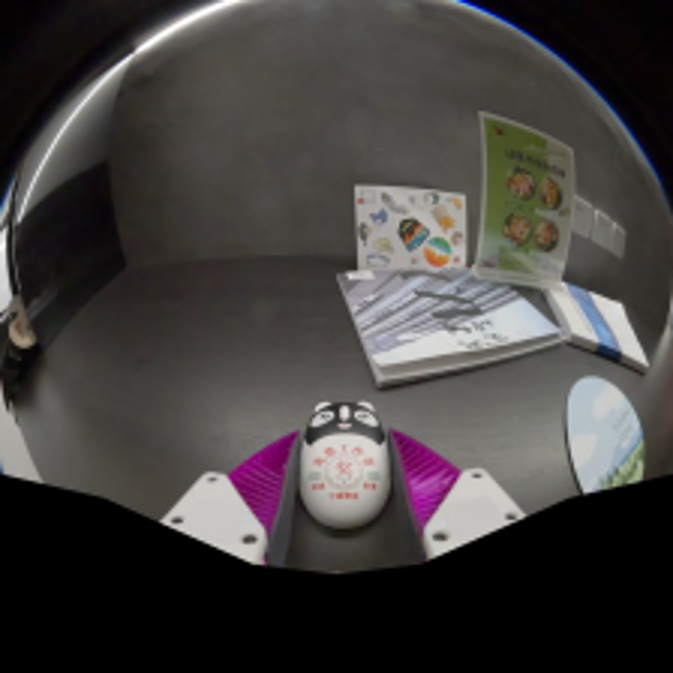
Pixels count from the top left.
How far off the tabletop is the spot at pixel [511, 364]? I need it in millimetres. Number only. 0
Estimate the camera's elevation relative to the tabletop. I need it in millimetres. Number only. 192
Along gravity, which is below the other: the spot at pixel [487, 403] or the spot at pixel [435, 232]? spot at pixel [487, 403]
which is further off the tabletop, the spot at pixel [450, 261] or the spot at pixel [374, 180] spot at pixel [374, 180]
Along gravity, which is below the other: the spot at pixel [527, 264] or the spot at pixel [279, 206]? spot at pixel [527, 264]
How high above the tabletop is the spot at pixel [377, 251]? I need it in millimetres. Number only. 40
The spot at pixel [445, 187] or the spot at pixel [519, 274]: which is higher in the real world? spot at pixel [445, 187]
